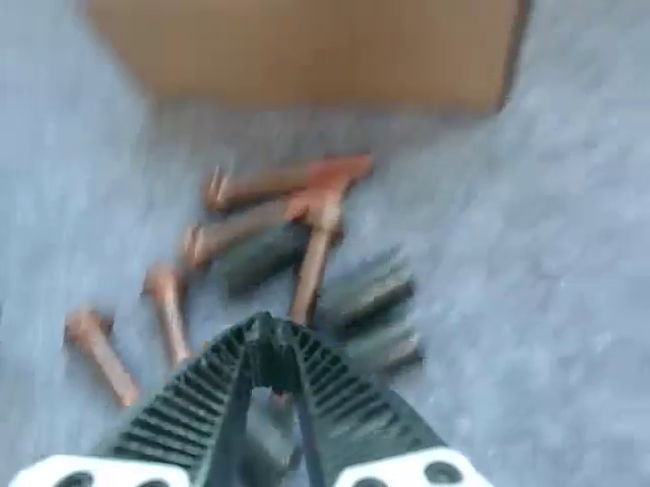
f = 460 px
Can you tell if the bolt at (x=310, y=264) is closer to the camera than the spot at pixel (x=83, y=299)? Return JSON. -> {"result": true}
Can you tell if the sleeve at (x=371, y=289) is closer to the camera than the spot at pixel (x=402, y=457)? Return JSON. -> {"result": false}
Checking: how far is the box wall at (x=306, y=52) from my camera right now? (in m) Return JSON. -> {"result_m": 0.191}
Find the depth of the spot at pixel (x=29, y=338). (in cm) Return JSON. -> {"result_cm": 21.6}
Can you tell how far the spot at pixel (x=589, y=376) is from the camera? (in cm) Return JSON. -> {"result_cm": 15.1}
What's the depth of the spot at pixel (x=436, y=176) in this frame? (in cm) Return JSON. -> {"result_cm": 19.0}
